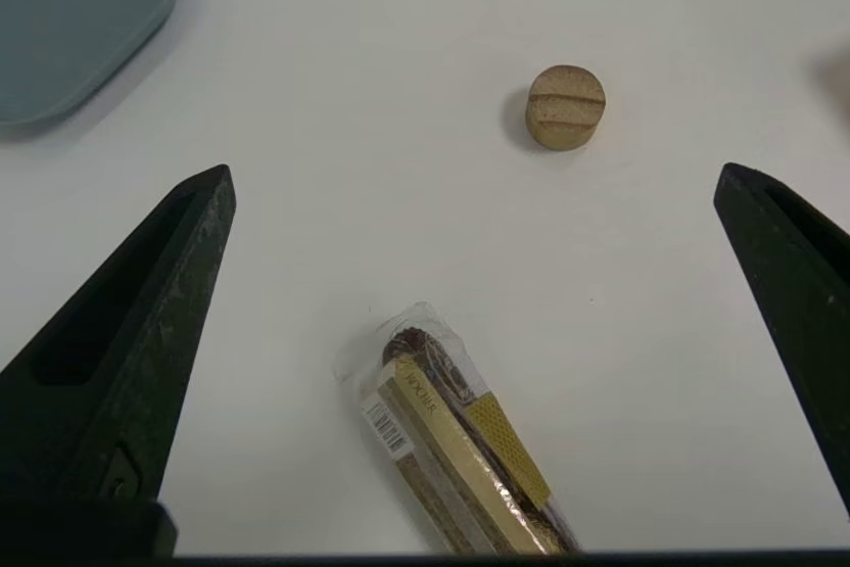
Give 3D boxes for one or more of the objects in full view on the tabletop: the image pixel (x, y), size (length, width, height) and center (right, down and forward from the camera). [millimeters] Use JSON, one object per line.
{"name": "clear plastic wrapped package", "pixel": [413, 380], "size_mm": [104, 47, 37], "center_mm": [10, 58, 257]}
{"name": "wooden cylinder", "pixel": [565, 106], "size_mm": [31, 30, 21], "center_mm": [59, -73, 278]}

